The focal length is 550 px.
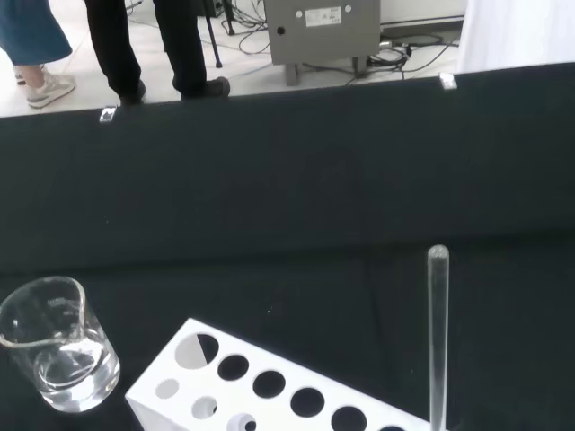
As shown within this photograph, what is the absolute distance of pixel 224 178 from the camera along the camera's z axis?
0.678 meters

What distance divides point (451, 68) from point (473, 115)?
171.1cm

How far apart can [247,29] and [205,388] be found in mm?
2670

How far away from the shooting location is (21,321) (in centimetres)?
43.1

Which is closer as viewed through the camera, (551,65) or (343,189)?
(343,189)

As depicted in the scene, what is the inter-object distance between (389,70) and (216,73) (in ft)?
2.511

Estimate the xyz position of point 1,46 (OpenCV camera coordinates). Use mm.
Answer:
(-1109, -657, 2127)

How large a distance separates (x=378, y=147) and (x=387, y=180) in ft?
0.222

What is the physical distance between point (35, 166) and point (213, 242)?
307mm

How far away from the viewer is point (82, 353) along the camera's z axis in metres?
0.422

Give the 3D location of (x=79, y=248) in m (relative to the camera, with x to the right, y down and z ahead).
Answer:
(-0.231, 0.035, 0.607)

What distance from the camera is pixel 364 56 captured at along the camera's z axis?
224.3cm

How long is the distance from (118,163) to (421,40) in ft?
6.909

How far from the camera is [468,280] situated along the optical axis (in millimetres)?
521

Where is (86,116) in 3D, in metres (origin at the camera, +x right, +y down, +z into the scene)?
(-0.303, -0.150, 0.825)

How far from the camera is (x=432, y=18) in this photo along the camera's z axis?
246.9cm

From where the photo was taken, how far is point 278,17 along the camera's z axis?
2.133m

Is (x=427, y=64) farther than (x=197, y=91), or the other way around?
(x=427, y=64)

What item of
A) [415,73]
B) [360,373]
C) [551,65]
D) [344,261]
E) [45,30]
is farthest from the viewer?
[415,73]

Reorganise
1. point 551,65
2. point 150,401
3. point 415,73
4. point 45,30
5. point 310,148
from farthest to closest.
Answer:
1. point 415,73
2. point 45,30
3. point 551,65
4. point 310,148
5. point 150,401

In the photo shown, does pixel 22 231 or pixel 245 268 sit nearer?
pixel 245 268

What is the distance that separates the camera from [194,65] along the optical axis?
208.4 cm

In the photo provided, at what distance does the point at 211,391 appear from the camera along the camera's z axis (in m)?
0.359
